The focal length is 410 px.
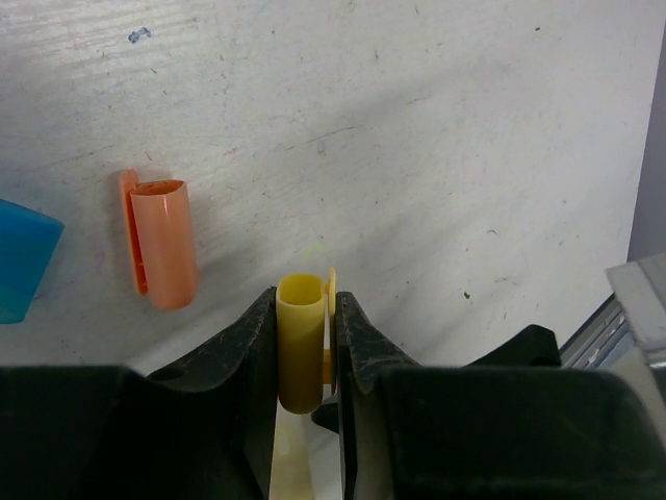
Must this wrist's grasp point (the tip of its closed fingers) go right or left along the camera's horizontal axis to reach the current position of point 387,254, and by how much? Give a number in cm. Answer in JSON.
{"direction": "right", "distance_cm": 3.8}

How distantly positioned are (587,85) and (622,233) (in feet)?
0.669

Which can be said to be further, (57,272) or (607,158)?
(607,158)

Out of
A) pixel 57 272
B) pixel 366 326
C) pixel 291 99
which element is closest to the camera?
pixel 366 326

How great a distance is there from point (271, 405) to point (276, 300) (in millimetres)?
30

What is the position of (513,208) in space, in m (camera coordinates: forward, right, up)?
(0.277, 0.128, 0.031)

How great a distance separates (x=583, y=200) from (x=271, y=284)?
295mm

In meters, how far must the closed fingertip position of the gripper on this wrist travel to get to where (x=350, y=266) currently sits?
0.056

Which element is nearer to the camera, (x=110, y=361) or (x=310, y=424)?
(x=110, y=361)

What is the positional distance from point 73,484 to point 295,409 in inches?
3.91

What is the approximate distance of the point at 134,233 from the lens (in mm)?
126

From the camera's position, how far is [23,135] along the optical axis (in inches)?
4.43

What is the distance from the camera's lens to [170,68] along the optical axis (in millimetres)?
129

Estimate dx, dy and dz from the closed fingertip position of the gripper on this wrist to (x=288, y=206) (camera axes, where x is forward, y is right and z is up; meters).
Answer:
(0.021, -0.010, 0.036)

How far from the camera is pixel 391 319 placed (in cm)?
23.3

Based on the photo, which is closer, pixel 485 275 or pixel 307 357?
pixel 307 357

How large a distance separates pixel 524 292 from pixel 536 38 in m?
0.183

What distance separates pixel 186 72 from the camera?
13.3 centimetres

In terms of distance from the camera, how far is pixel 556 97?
0.268 m

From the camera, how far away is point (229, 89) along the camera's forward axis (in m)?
0.142

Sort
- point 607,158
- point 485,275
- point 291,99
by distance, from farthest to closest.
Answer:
point 607,158, point 485,275, point 291,99

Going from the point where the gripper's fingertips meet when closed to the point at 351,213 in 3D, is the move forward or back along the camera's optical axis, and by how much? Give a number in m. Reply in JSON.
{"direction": "forward", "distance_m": 0.042}

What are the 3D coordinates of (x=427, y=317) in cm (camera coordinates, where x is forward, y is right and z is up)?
(25.4, 6.3, -3.9)

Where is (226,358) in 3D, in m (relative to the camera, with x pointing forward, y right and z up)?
(0.085, -0.021, -0.022)

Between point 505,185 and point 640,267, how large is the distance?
0.144 metres

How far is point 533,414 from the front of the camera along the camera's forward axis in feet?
0.104

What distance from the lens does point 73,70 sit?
0.115 meters
